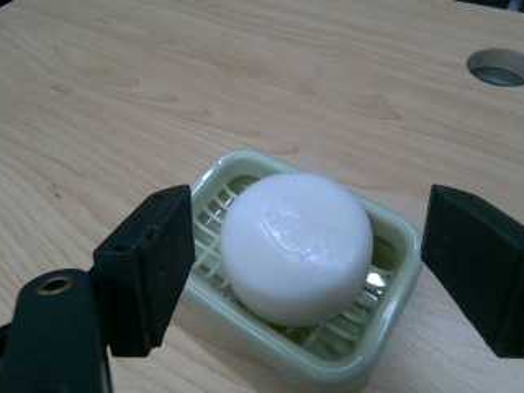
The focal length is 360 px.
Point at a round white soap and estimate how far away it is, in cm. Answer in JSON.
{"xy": [295, 234], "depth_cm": 14.5}
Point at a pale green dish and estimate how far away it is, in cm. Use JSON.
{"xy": [325, 354], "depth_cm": 14.6}
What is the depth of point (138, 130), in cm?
27.7
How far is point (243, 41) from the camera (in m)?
0.335
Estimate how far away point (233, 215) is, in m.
0.154
